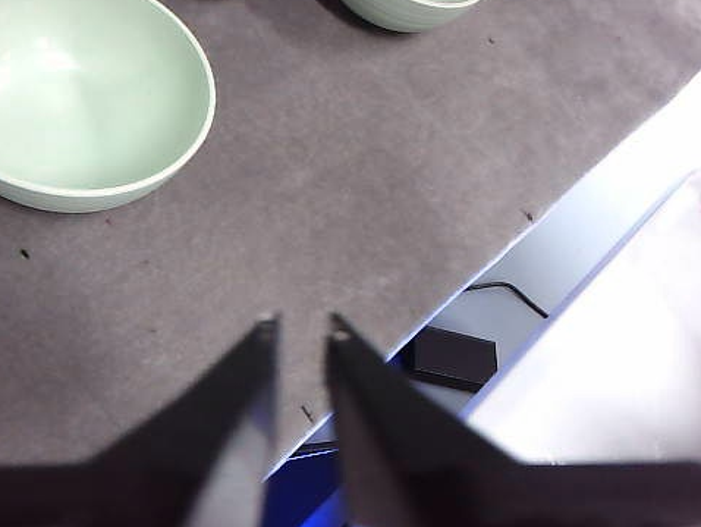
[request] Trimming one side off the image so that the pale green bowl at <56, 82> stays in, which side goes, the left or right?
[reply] right
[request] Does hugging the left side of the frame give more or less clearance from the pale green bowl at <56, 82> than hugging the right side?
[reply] less
